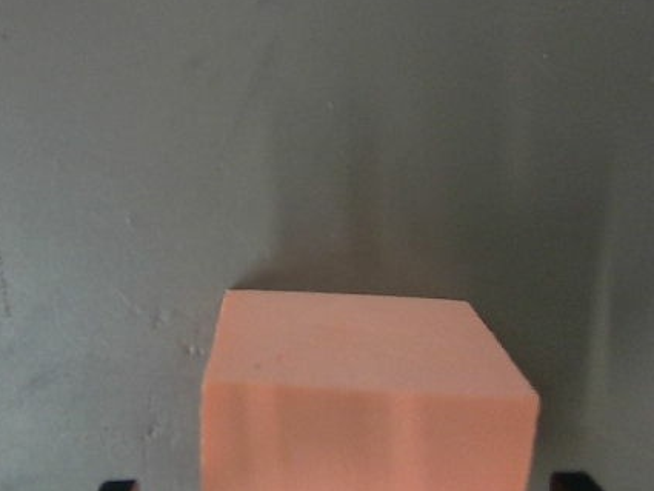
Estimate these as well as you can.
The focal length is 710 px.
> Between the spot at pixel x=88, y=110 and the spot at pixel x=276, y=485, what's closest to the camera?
The spot at pixel x=276, y=485, I think.
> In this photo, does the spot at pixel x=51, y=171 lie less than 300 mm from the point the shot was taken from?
Yes.
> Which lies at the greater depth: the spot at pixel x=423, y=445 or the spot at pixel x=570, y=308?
It's the spot at pixel x=570, y=308.
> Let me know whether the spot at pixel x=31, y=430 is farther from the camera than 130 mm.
Yes.
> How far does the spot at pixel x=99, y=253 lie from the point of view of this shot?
About 180 mm from the camera.
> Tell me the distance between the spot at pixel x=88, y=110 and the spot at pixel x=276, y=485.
About 101 mm, straight-line.
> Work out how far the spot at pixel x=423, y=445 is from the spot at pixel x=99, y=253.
Around 98 mm, point to point.
